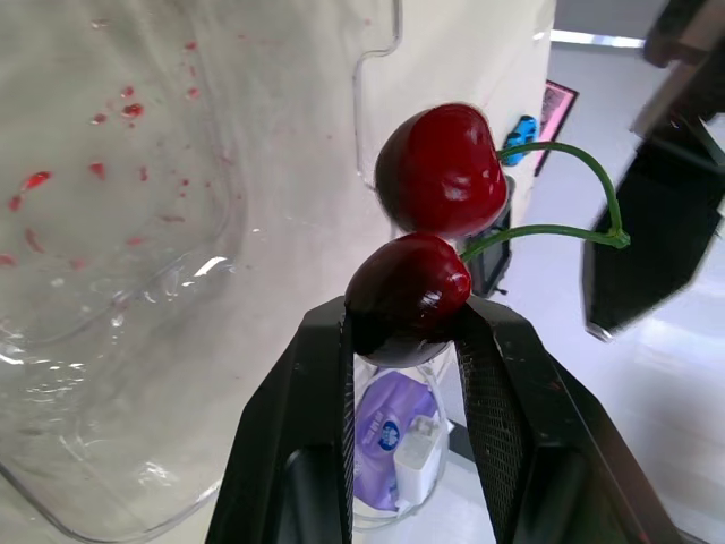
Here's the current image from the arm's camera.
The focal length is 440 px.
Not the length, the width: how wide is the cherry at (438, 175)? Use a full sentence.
Side to side, the width of the cherry at (438, 175) is about 2.7 cm.
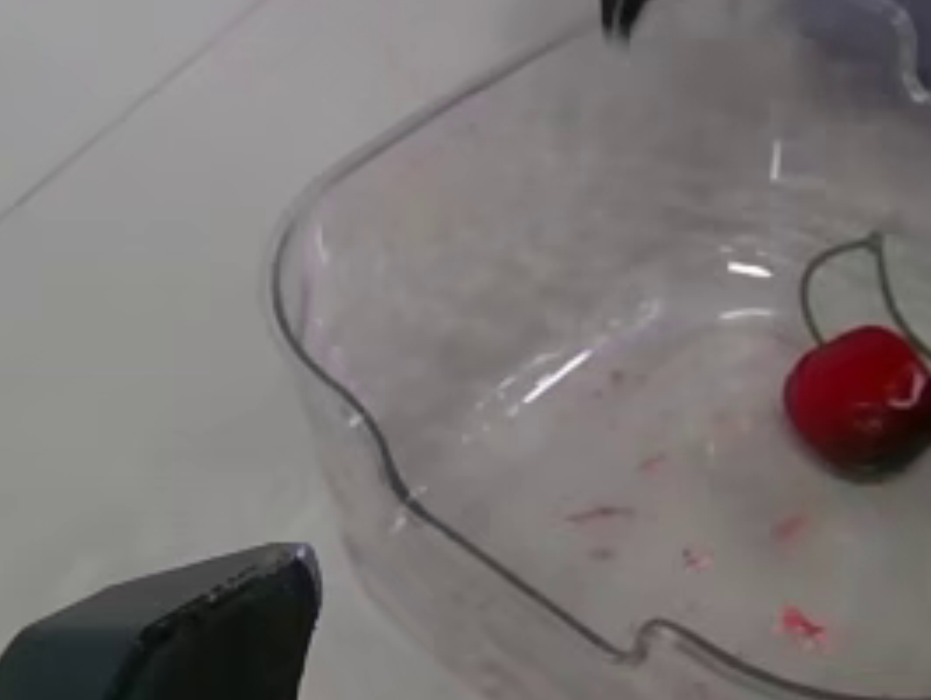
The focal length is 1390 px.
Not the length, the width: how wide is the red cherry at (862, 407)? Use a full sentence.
Side to side, the width of the red cherry at (862, 407) is about 2.9 cm.
